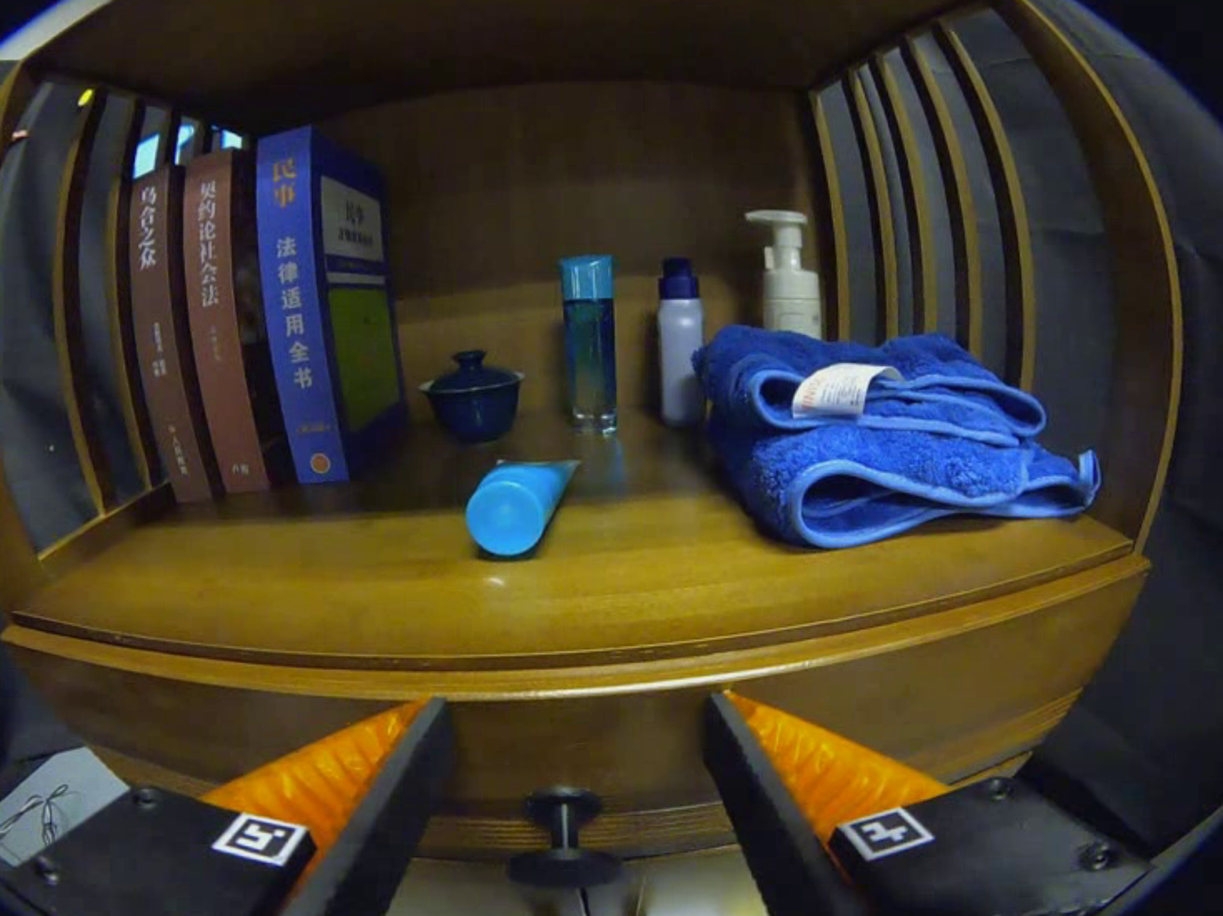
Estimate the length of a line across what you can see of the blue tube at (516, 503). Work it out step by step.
Real size ≈ 3.4 cm
Opposite edges: (478, 486), (553, 519)
Size in pixels = sqrt((553 - 478)^2 + (519 - 486)^2) = 82 px
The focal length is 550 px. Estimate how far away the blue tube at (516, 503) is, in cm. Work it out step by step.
Depth = focal length * real size / size in pixels = 550 * 3.4 / 82 = 22.8 cm
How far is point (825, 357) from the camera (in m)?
0.26
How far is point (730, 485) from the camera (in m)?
0.29
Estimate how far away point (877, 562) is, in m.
0.19
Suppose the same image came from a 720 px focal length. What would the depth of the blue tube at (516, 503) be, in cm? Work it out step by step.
Depth = focal length * real size / size in pixels = 720 * 3.4 / 82 = 29.9 cm
